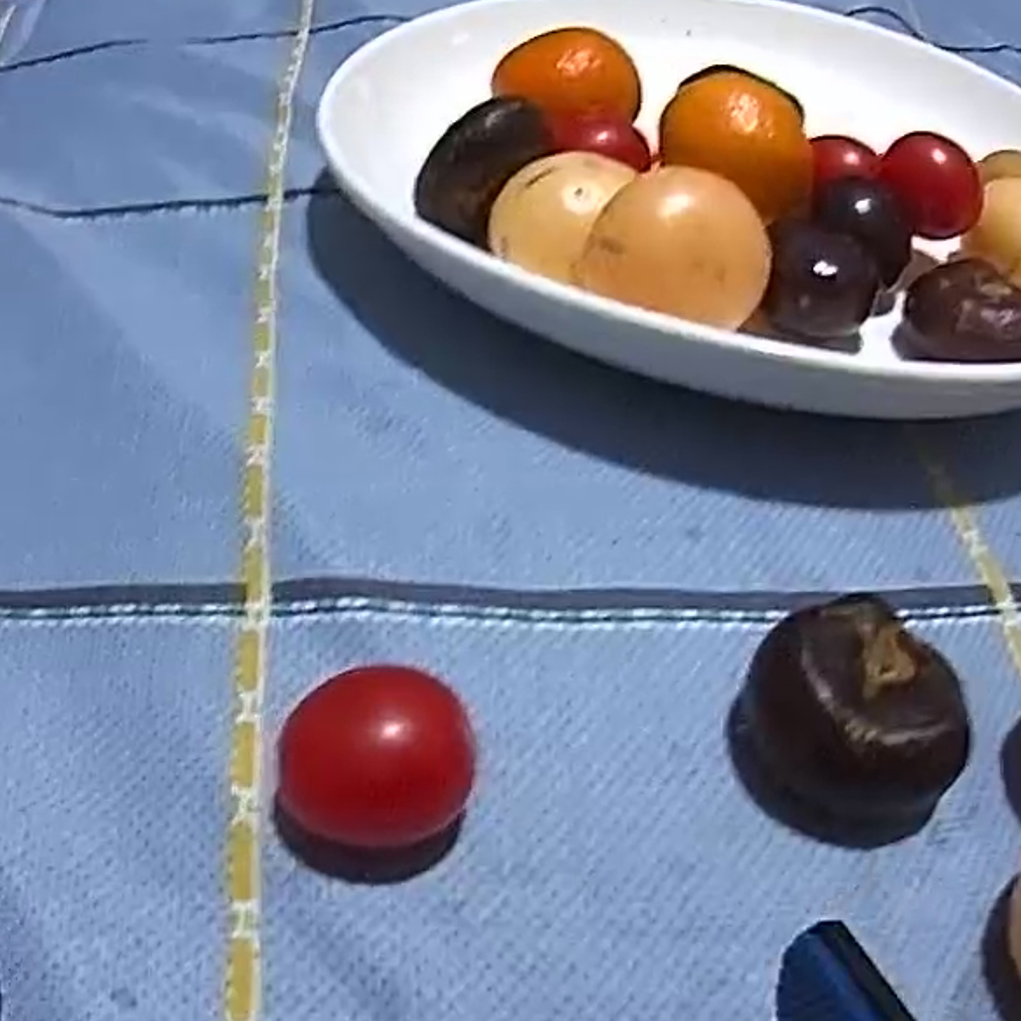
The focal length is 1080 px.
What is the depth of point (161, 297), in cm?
28.0
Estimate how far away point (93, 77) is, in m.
0.397
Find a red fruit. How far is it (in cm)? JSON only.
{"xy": [939, 184], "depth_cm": 23.8}
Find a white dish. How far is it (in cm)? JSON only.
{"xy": [871, 81], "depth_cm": 33.2}
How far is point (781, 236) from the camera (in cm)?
23.2
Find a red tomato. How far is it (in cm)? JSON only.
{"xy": [377, 758], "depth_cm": 16.3}
